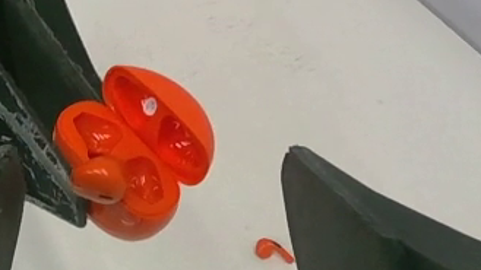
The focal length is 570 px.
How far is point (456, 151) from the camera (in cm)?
57.5
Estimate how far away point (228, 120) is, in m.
0.568
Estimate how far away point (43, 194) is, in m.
0.194
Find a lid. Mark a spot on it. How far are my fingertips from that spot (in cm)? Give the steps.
Where the fingertips would meet: at (154, 159), depth ≈ 14.9 cm
Lid: at (160, 110), depth ≈ 17.8 cm
Forward = object depth - fingertip depth = 17.8 - 14.9 = 2.9 cm
Right of the fingertips ≈ 0.1 cm
Down from the fingertips ≈ -1.2 cm
Straight-line distance = sqrt(forward^2 + right^2 + down^2) = sqrt(2.9^2 + 0.1^2 + (-1.2)^2) = 3.1 cm
